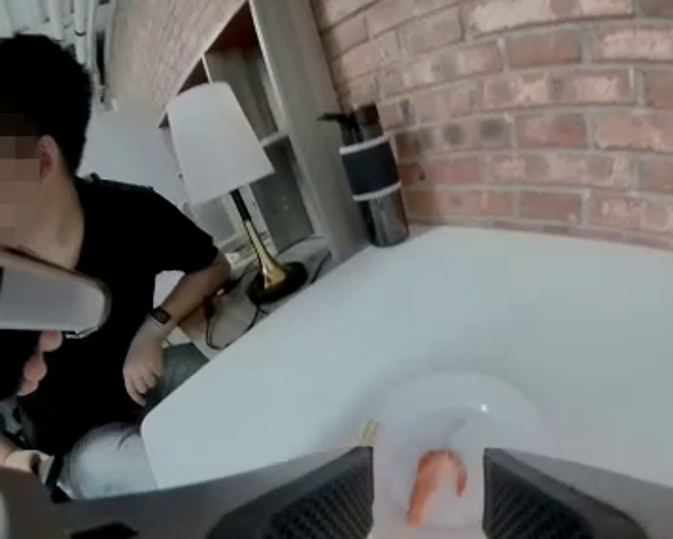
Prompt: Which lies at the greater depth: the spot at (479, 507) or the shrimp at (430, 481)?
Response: the shrimp at (430, 481)

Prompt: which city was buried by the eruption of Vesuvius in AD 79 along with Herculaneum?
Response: Pompeii was buried in that eruption.

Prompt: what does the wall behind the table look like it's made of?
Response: It looks like reddish brick with pale mortar.

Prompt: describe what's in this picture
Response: A gripper is over a white table with a curled orange item on a white plate, while a person in a black top sits to the left near a lamp and a dark bottle stands by the wall.

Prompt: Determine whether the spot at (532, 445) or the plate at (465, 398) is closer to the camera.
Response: the spot at (532, 445)

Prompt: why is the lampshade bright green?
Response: The lampshade isn't green, it's white.

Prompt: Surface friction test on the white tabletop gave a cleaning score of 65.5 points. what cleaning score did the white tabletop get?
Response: 65.5 points

